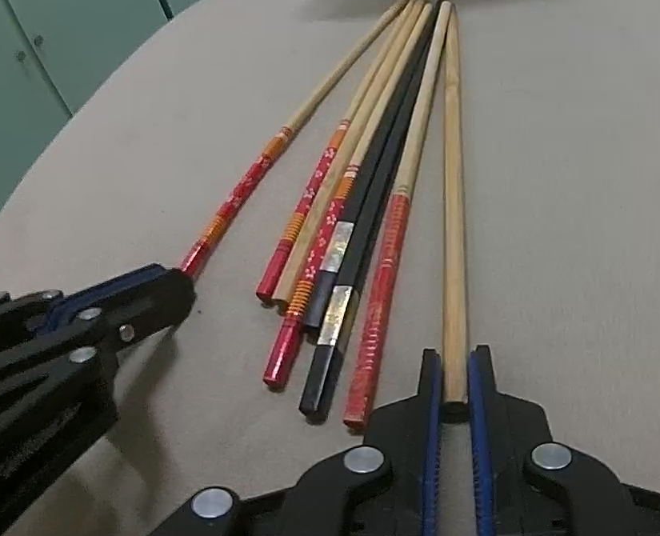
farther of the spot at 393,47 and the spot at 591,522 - The spot at 393,47
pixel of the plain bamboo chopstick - 454,190
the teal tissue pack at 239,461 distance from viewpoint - Not in the image
